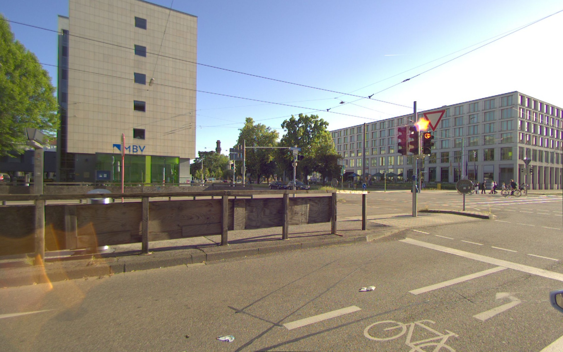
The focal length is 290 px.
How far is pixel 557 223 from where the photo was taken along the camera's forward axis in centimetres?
1030

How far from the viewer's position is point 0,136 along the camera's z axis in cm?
2351

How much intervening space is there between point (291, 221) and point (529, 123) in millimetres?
94623

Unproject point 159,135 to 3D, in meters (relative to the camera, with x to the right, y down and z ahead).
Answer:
(-15.89, -5.19, 36.92)

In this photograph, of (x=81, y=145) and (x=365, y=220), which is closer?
(x=365, y=220)

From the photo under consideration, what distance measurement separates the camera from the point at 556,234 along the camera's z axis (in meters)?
8.18

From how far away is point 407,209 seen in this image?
13.7 metres

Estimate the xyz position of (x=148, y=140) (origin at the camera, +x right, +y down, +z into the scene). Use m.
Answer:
(-16.96, -4.60, 36.28)

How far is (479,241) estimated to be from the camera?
7.00 metres

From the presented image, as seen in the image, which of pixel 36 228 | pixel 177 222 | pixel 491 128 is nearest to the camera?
pixel 36 228

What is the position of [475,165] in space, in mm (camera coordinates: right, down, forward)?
(51242, -3176, 77020)

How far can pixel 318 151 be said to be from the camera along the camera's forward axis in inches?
2296

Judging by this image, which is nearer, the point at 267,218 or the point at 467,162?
the point at 267,218

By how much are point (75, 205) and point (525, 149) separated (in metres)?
94.8

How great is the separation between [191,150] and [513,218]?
116ft

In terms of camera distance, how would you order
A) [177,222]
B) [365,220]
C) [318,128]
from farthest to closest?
1. [318,128]
2. [365,220]
3. [177,222]

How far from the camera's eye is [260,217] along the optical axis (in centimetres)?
621

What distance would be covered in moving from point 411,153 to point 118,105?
3486 centimetres

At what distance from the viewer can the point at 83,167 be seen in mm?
33193

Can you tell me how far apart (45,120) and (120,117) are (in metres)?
7.12

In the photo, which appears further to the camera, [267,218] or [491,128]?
[491,128]

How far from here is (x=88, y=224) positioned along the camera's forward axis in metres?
4.69

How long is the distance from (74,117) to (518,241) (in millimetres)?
39549
